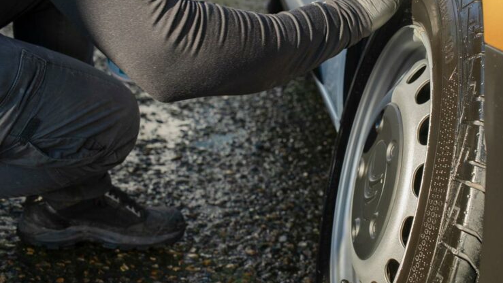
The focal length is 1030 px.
What distance separates the shoe sole at pixel x=92, y=237 from the camera? (in centimetres) Tell me briefly. -> Roughly 174 cm.
Give me the longest visible dimension of the black shoe at pixel x=99, y=223. (in centimetres) Answer in a sentence. -> I'd guess 28 cm.
How long is it, the shoe sole at pixel x=92, y=237? (in centimetres) Tell me briefly. -> around 27 cm
Is the silver wheel at pixel x=380, y=184 or the black shoe at pixel x=99, y=223 the nearer one? Answer in a sentence. -> The silver wheel is nearer.
If I drew a straight line from the shoe sole at pixel x=92, y=237 to the silver wheel at pixel x=380, y=184, how long would it be? (in centimetres) Answer in a sentence. -> The distance is about 56 cm.
